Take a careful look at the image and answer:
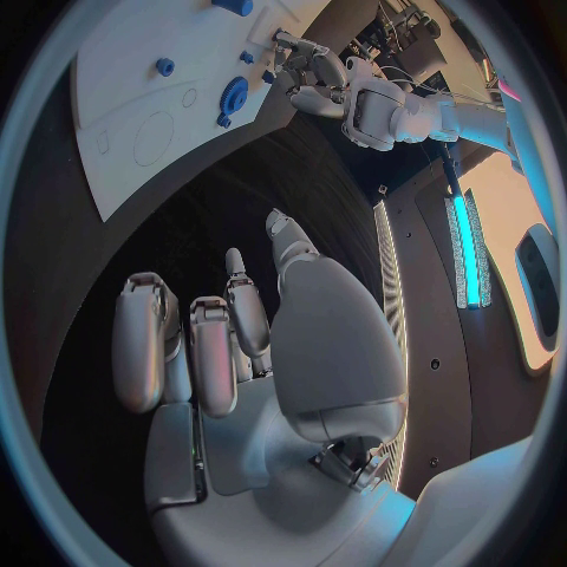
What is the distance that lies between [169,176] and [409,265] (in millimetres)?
1948

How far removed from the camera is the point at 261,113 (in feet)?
1.21

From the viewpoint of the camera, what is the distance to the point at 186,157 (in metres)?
0.24

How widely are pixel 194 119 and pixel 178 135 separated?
1.19 inches

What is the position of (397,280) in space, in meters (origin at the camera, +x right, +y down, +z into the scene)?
(1.269, -0.024, 1.435)

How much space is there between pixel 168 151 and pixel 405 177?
3.09 meters

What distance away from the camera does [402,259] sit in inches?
58.61

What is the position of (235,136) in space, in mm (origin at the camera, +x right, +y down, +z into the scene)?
(-116, -313, 347)

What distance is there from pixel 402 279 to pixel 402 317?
0.37 meters

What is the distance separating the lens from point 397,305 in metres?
1.30

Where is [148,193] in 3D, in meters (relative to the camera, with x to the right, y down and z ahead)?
(-0.218, -0.121, 0.196)

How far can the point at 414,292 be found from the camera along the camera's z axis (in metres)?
1.19

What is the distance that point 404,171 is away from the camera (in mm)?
1863

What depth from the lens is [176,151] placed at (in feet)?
0.61

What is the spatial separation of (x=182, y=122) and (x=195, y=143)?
0.210 feet

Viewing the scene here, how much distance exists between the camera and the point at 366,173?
2278 mm

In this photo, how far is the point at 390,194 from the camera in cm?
220.5

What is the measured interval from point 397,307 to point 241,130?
1.65 meters
